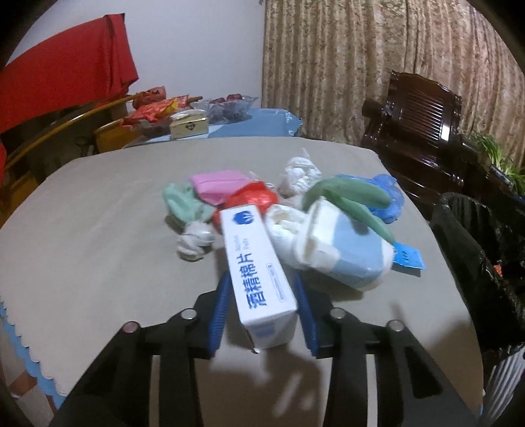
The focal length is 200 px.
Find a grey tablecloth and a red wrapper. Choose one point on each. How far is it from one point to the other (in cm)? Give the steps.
Grey tablecloth: at (98, 246), depth: about 20.3 cm
Red wrapper: at (253, 197), depth: about 20.1 cm
Difference in the image plane: about 21.8 cm
Depth difference = 20.3 - 20.1 = 0.2 cm
Straight-line distance = sqrt(difference in the image plane^2 + depth difference^2) = sqrt(21.8^2 + 0.2^2) = 21.8 cm
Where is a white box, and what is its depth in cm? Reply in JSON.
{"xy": [259, 279], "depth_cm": 11.2}
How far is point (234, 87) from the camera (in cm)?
186.4
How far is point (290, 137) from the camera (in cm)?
49.1
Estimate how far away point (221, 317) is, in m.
0.085
